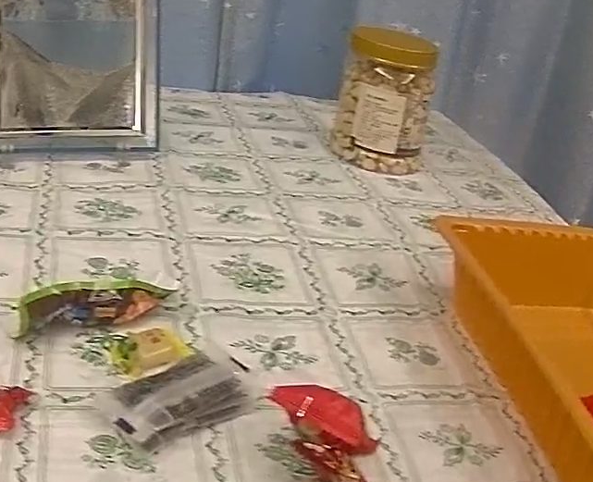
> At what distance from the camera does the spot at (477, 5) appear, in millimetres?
About 1035mm.
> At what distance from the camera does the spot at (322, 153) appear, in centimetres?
About 75.3cm.
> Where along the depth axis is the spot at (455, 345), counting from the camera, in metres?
About 0.491m.
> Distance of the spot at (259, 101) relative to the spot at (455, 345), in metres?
About 0.495m.
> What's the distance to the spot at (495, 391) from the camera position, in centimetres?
About 45.5cm.
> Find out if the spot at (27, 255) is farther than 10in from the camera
Yes.
